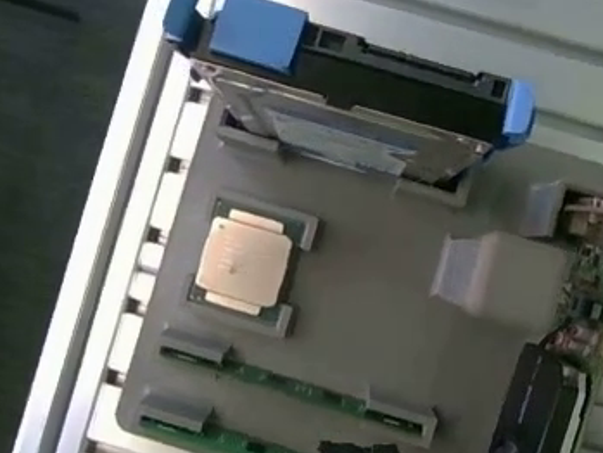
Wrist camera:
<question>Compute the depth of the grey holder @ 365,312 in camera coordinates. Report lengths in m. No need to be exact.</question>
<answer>0.36 m</answer>
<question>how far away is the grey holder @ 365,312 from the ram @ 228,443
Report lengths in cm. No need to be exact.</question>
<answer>10 cm</answer>
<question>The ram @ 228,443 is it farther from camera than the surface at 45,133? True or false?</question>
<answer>false</answer>
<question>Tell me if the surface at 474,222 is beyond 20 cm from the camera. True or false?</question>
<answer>true</answer>
